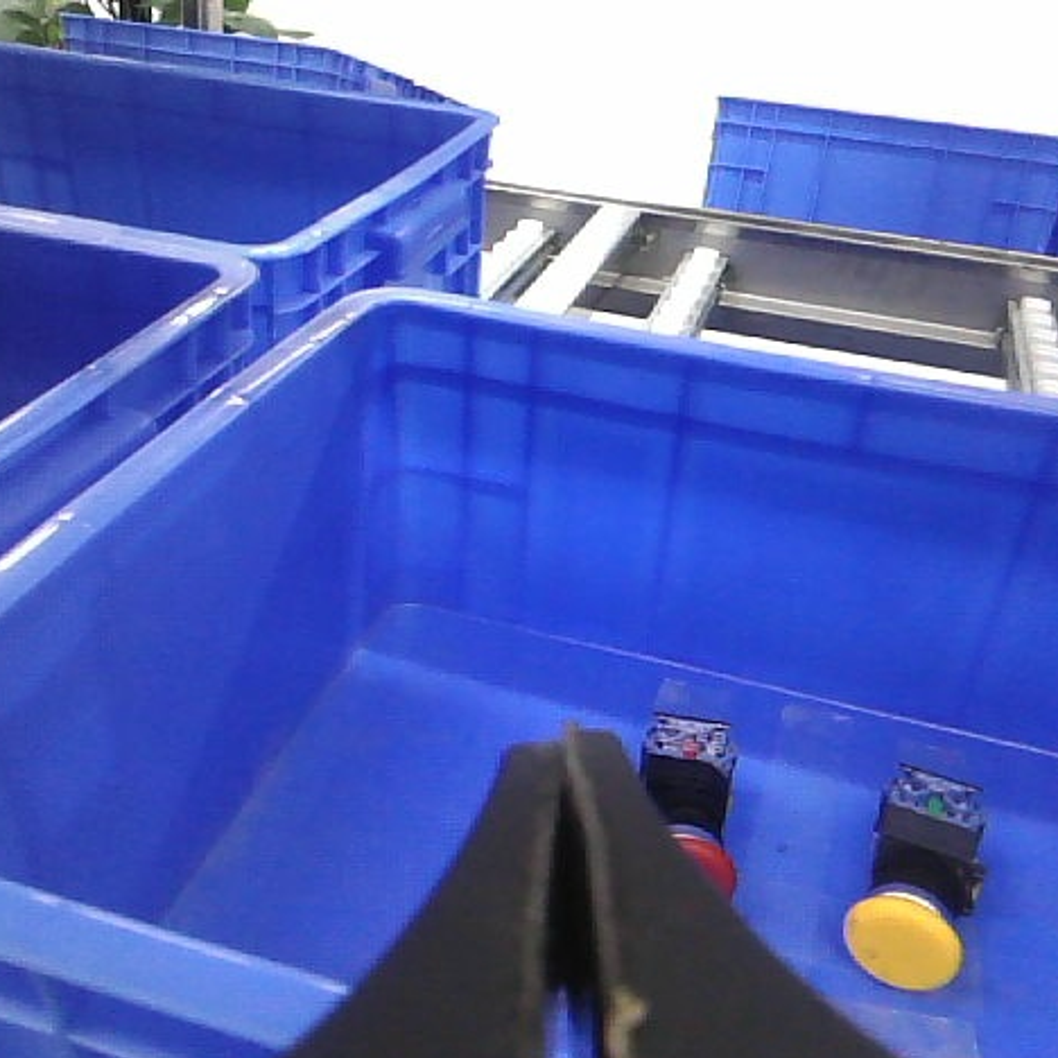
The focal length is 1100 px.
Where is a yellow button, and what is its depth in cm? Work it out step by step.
Location: (903, 939)
Endpoints: (870, 974), (935, 908)
Size in the image = √((935 − 870)² + (974 − 908)²) = 93 px
Real size ≈ 3.2 cm
Depth = focal length × real size ÷ size in the image = 1100 × 3.2 ÷ 93 = 37.8 cm
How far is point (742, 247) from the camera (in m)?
1.096
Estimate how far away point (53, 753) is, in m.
0.301
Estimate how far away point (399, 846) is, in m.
0.409
